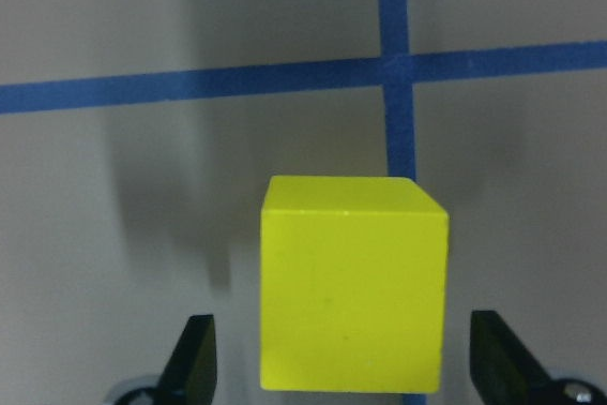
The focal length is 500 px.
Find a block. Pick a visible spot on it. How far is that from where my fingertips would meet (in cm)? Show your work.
Where the fingertips would meet: pixel (341, 331), depth ≈ 16.0 cm
Block: pixel (355, 246), depth ≈ 13.1 cm
Ahead = object depth - fingertip depth = 13.1 - 16.0 = -2.9 cm
Right of the fingertips ≈ 0.2 cm
Down from the fingertips ≈ -3.3 cm
Total distance = sqrt(ahead^2 + right^2 + down^2) = sqrt((-2.9)^2 + 0.2^2 + (-3.3)^2) = 4.4 cm
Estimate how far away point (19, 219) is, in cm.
17.8
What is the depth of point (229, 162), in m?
0.177
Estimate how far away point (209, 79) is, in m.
0.173
